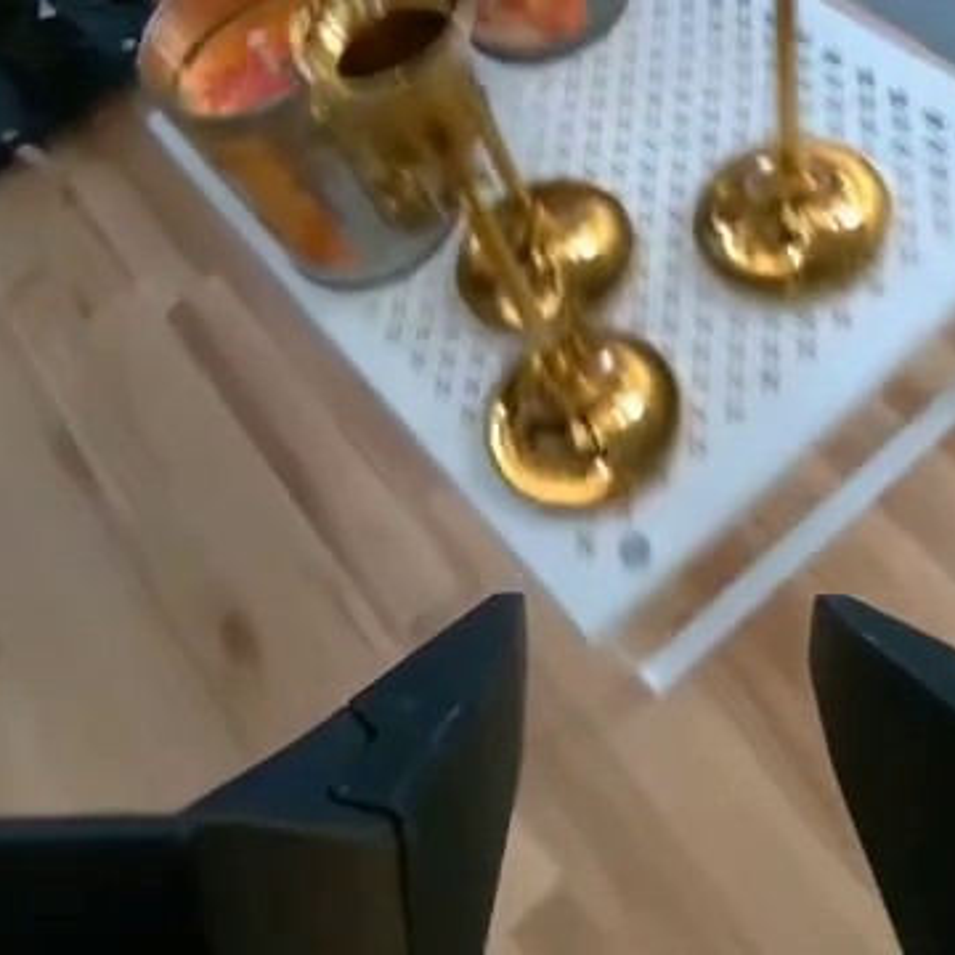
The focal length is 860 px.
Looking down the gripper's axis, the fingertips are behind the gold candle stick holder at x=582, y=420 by 0.16m.
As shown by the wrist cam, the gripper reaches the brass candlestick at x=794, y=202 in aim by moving up.
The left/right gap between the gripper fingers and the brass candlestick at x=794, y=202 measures 0.05m right.
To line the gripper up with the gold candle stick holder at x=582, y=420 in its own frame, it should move 0.02m left and 0.02m down.
